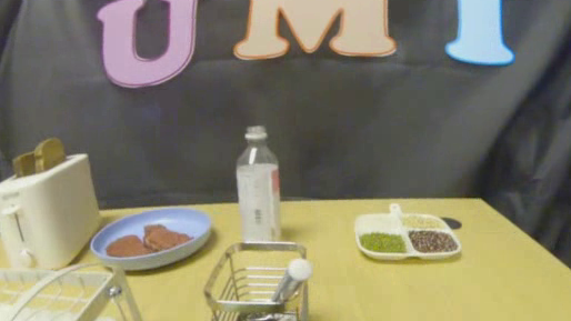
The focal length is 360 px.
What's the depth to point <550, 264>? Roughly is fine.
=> Roughly 17 inches
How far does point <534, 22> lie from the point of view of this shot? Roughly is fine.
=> Roughly 30 inches
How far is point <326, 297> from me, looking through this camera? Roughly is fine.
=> Roughly 16 inches
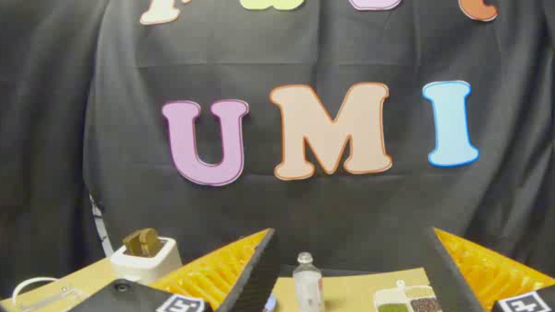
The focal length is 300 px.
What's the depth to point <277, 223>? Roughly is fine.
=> Roughly 38 inches
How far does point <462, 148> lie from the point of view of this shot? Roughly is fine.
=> Roughly 33 inches
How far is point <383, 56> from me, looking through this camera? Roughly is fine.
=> Roughly 37 inches
